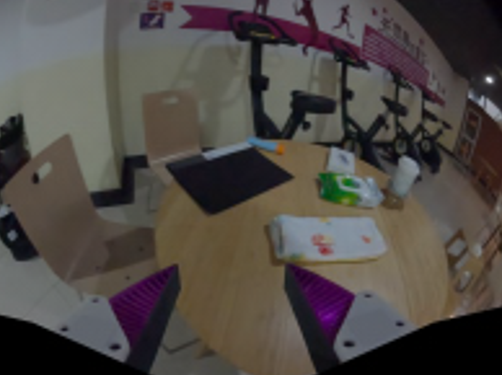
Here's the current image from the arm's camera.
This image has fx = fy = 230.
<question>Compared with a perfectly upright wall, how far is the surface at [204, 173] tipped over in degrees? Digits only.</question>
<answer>87</answer>
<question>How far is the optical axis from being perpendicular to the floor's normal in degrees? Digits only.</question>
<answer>36</answer>
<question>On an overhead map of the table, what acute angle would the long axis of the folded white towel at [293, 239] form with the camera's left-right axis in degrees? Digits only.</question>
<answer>4</answer>
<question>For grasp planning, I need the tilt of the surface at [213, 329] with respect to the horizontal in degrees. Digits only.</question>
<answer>0</answer>
